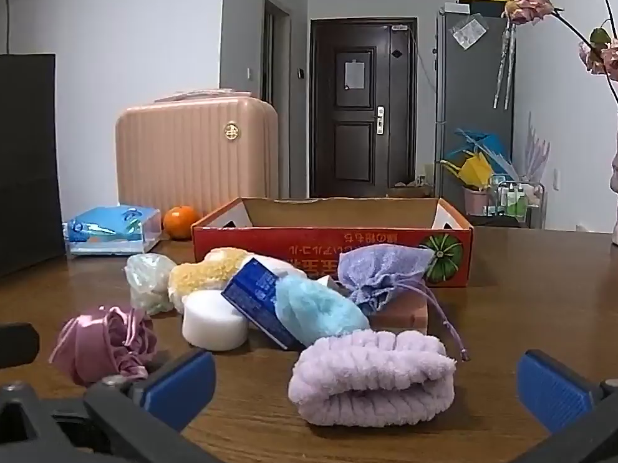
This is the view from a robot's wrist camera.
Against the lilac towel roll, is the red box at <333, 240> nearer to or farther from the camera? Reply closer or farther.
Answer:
farther
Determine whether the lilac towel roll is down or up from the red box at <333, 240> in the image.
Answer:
down
